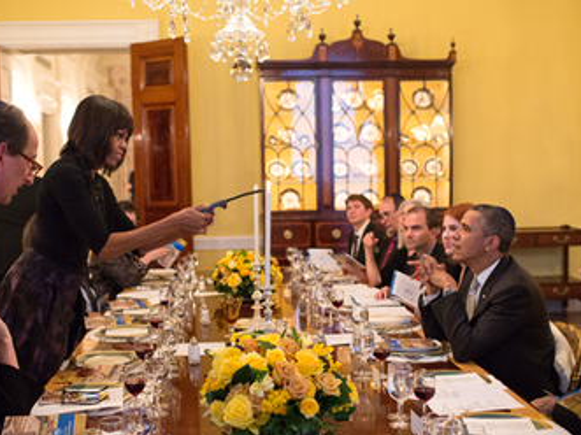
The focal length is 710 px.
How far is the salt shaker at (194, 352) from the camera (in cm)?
249.2
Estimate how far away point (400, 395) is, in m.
1.93
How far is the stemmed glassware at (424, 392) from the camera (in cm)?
180.9
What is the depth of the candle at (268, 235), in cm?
215.8
